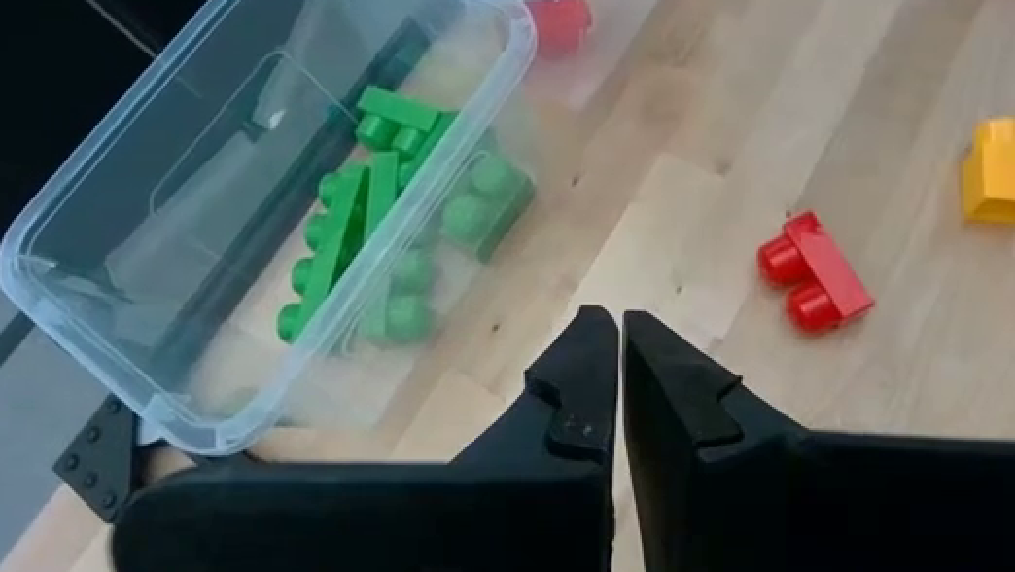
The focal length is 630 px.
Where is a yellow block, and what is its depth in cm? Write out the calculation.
Location: (1006, 164)
Opposite edges: (1005, 119), (1005, 222)
Apparent size = 222 - 119 = 103 px
True size ≈ 6.0 cm
Depth = focal length · true size / apparent size = 630 · 6.0 / 103 = 36.7 cm
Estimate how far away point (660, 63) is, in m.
0.458
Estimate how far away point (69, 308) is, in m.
0.310
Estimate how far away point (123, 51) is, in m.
1.328
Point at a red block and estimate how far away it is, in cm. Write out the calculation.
Location: (798, 257)
Opposite edges: (782, 234), (841, 323)
Apparent size = √((841 - 782)² + (323 - 234)²) = 107 px
True size ≈ 5.9 cm
Depth = focal length · true size / apparent size = 630 · 5.9 / 107 = 34.7 cm
